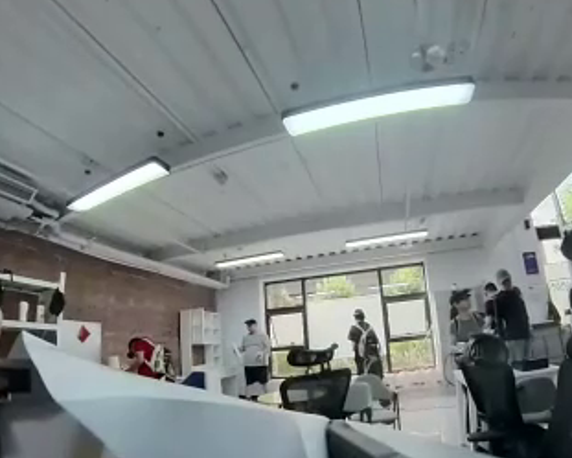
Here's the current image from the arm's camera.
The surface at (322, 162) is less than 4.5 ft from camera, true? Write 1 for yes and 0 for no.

0

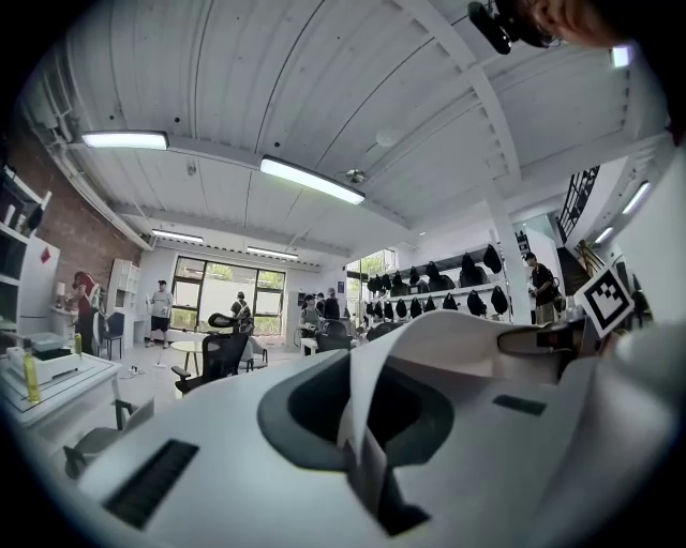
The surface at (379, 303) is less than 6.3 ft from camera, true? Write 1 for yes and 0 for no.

0

